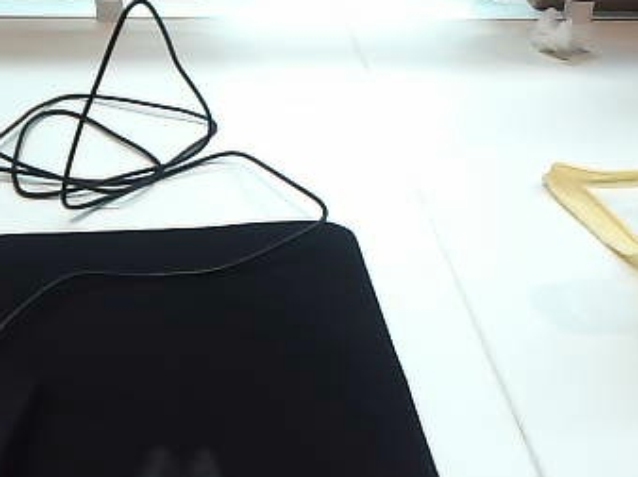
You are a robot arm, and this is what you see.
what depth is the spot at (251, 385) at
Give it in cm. about 34.0 centimetres
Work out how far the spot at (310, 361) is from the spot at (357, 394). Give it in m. about 0.025 metres
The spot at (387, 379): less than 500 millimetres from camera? yes
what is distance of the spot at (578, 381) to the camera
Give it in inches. about 14.3 inches
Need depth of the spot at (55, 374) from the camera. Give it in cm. about 33.8 centimetres
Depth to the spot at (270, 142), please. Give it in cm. about 53.1 centimetres
